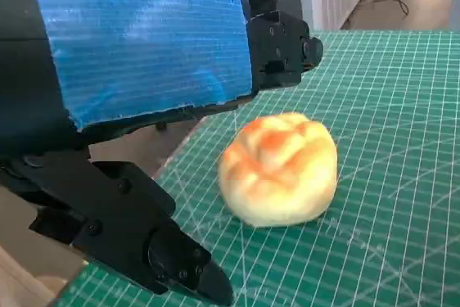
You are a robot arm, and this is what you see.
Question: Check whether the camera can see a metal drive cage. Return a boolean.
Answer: false

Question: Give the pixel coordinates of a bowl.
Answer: The camera can't see the bowl from here.

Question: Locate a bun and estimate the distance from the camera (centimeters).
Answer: (278, 169), 18.6 cm

